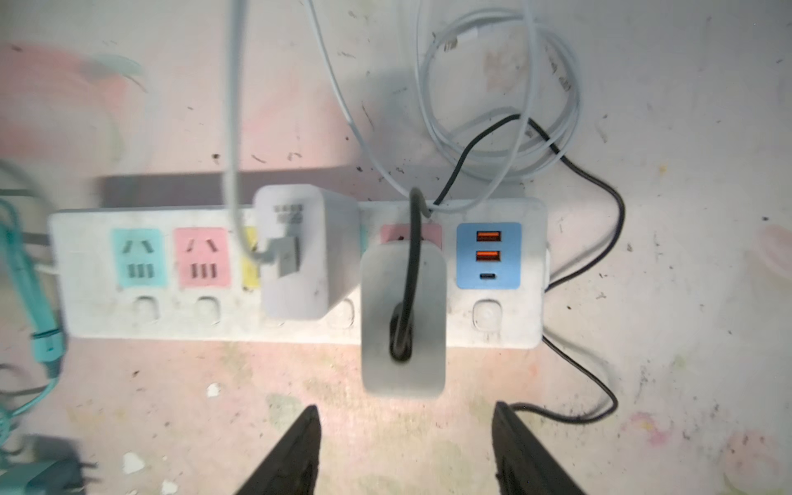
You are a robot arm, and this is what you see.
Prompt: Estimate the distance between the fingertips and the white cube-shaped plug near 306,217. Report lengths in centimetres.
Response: Approximately 7.5 cm

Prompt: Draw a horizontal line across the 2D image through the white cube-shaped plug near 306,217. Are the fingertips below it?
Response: Yes

